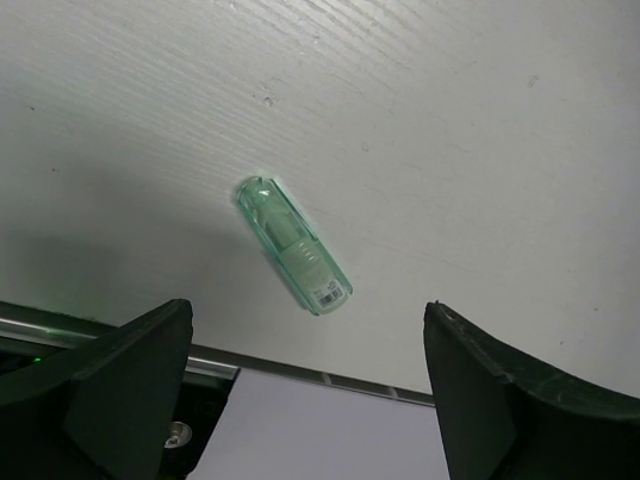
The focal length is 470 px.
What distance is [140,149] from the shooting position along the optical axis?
0.679ft

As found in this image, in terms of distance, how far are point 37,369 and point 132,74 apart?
144mm

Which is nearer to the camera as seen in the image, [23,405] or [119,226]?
[23,405]

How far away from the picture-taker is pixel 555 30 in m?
0.242

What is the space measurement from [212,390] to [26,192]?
14.0cm

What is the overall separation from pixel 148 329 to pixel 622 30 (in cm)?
28.2

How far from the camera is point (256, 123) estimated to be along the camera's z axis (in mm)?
217

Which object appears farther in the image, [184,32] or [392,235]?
[392,235]

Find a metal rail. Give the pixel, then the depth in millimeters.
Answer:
(285, 369), 278 millimeters

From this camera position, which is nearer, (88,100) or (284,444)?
(88,100)

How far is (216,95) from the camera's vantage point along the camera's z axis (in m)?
0.208

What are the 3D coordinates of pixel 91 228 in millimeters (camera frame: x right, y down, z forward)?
(-105, -5, 214)

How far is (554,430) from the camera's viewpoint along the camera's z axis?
0.062 metres

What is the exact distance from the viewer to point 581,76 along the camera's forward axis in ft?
0.843

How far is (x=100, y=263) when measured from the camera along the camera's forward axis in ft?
0.728

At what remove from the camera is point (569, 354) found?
0.353 metres

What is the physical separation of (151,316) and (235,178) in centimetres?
11.1

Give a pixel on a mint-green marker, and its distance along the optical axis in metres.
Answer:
(292,245), 0.236 metres

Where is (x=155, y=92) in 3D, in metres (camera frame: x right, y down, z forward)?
(-0.070, -0.062, 0.200)
